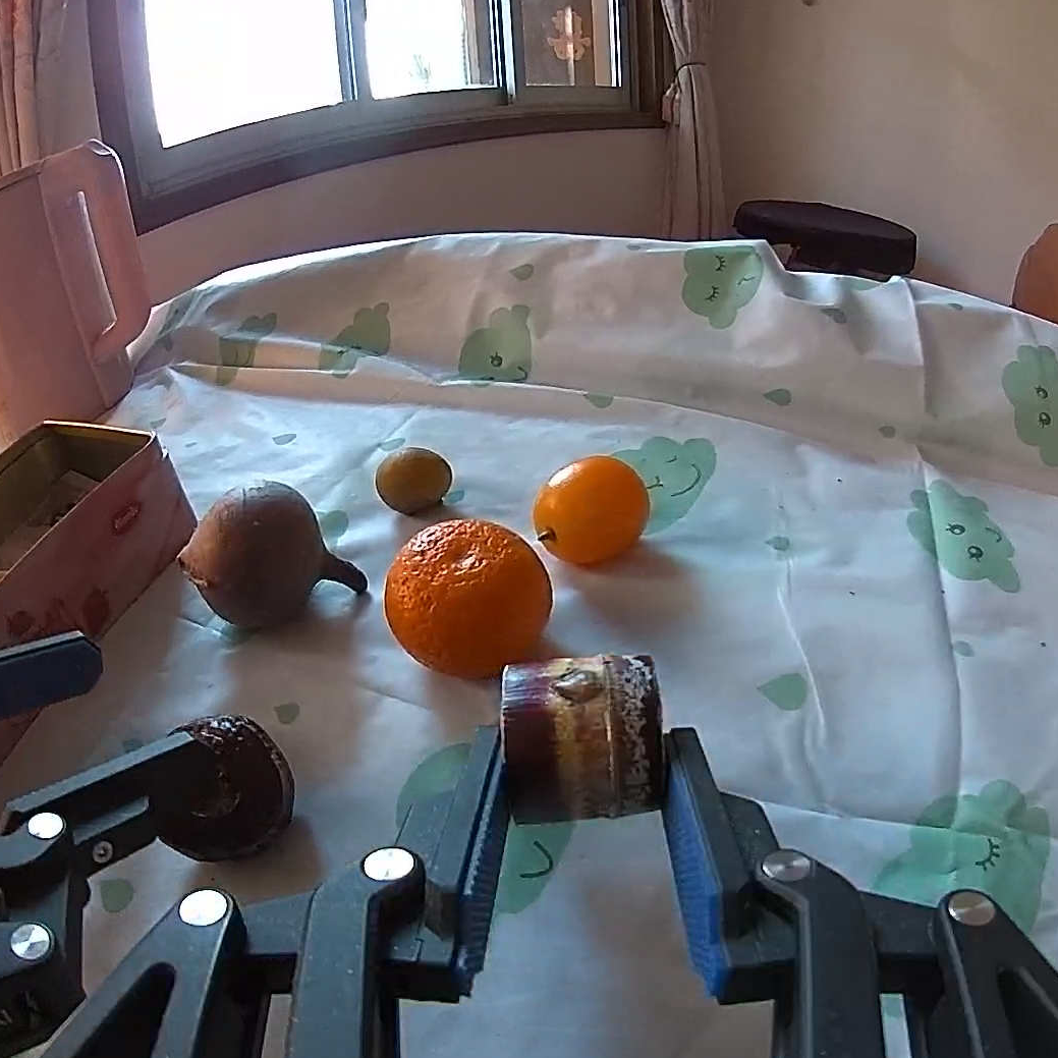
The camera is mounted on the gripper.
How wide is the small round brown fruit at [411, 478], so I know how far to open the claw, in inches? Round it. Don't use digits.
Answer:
One inch.
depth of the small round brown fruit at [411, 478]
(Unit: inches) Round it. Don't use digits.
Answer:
Nine inches.
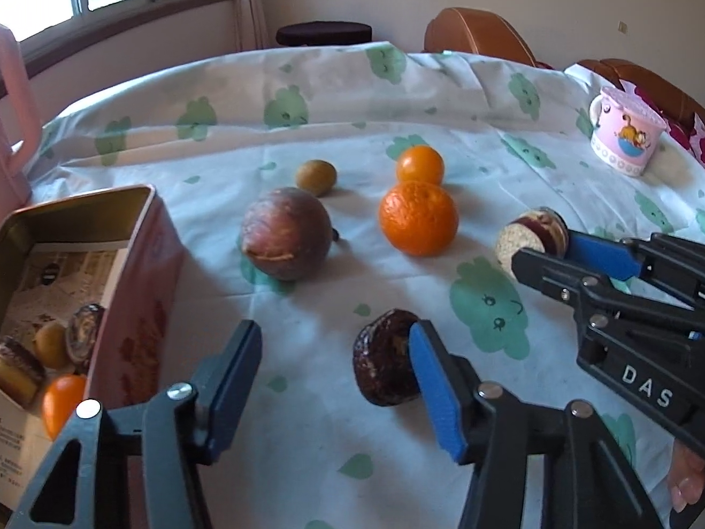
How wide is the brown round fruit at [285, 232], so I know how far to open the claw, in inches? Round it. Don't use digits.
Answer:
Two inches.
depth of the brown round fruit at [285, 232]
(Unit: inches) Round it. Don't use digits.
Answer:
Six inches.
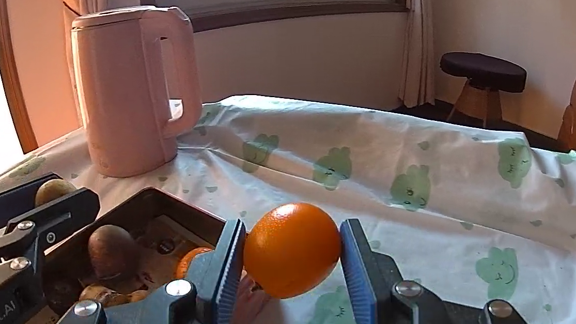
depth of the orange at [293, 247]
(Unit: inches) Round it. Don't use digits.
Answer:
Four inches.
